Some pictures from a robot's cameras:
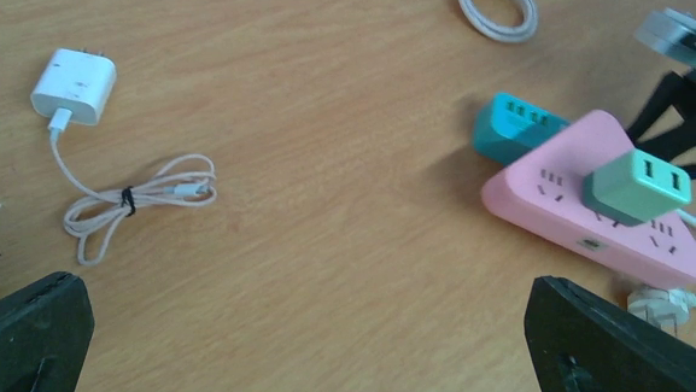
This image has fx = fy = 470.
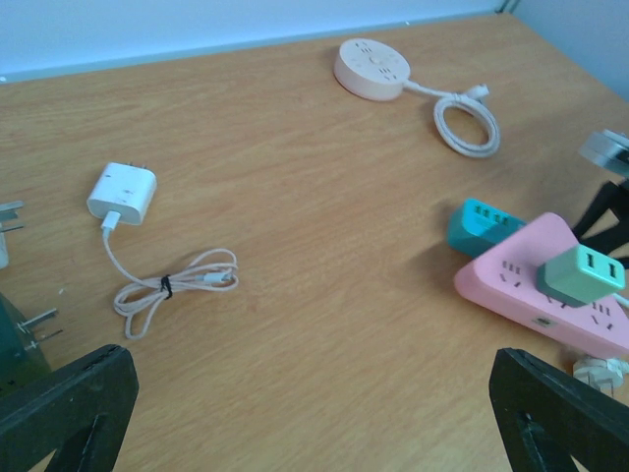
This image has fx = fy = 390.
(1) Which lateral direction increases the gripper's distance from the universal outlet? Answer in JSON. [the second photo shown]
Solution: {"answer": "left"}
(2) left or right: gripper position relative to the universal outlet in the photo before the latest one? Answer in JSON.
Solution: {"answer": "left"}
